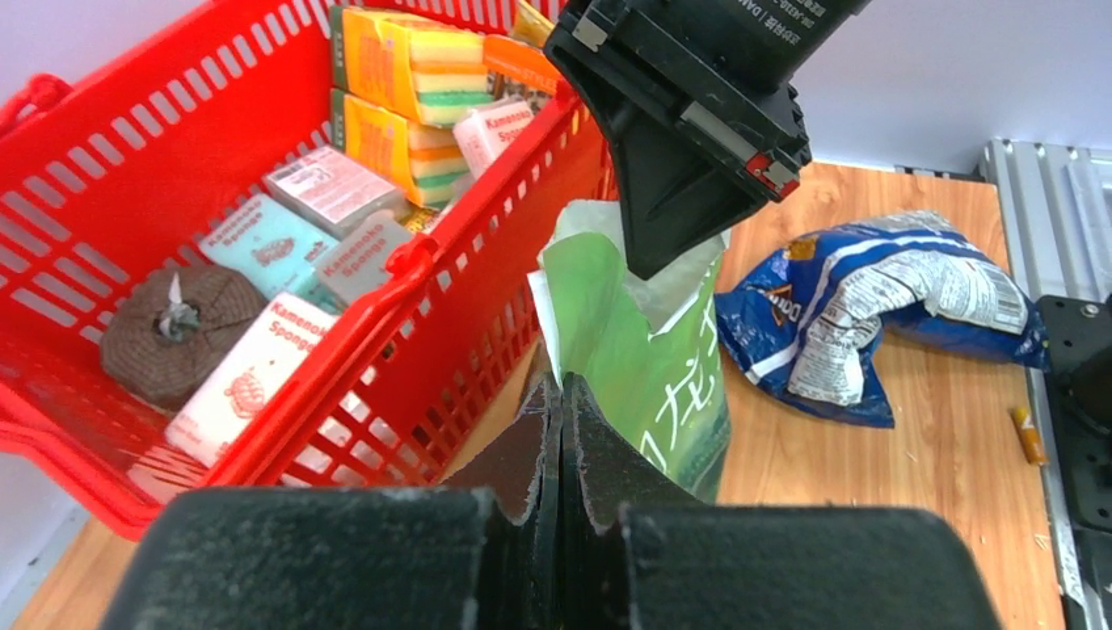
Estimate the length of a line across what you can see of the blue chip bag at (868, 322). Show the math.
True size ≈ 21.1 cm
Edge pixels: (743, 370), (1003, 272)
Size in pixels = √((1003 − 743)² + (370 − 272)²) = 278 px
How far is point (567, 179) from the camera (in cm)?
38.3
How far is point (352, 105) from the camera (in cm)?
50.3
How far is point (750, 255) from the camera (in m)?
0.546
